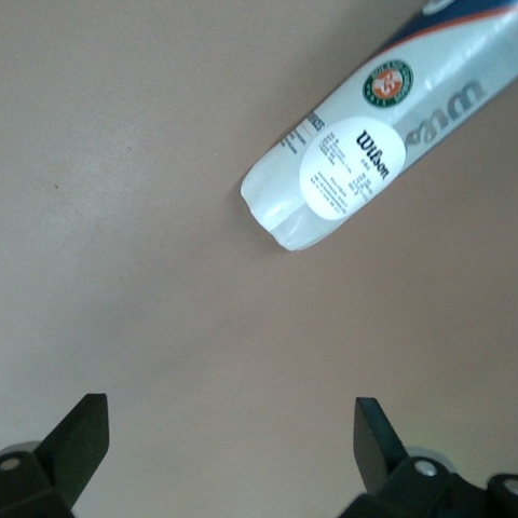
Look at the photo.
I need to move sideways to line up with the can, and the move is 8.9 cm to the right.
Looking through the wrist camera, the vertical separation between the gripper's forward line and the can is 12.9 cm up.
